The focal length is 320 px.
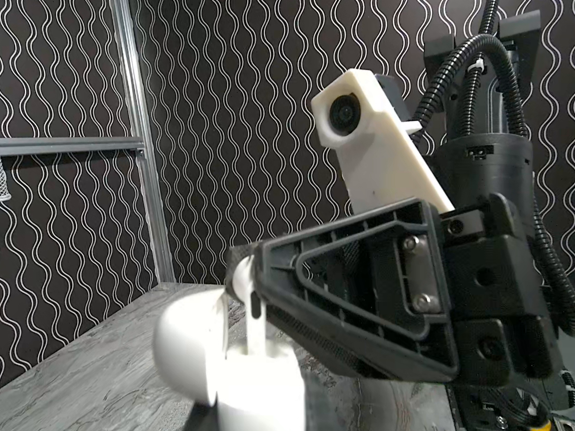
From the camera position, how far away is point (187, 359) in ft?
0.23

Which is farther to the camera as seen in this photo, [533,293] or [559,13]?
[559,13]

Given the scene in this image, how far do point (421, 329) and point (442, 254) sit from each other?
0.03m

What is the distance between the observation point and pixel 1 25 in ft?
1.91

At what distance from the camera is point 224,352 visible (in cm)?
8.1

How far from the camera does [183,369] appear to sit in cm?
7.0

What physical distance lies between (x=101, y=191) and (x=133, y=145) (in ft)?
0.52

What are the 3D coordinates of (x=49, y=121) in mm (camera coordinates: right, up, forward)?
(-534, 196, 670)

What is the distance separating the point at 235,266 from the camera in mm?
101

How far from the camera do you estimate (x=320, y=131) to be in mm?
173

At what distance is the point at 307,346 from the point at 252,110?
2.432 ft

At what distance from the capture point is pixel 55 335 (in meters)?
0.66

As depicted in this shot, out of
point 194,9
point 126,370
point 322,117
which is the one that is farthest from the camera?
point 194,9

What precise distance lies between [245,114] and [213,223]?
305 mm

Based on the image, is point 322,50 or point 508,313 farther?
point 322,50

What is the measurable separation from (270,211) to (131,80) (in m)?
0.53

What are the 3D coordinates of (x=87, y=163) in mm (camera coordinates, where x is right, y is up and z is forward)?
(-502, 123, 757)

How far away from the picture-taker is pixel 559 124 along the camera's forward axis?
62.3 centimetres

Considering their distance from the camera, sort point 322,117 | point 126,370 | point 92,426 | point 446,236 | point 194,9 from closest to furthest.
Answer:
point 446,236
point 322,117
point 92,426
point 126,370
point 194,9

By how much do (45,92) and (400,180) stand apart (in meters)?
0.81

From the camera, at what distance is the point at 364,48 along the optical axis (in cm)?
68.2

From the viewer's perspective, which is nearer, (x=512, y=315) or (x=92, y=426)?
(x=512, y=315)

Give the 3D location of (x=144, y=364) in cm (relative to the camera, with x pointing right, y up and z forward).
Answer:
(-26.2, -25.2, 55.8)
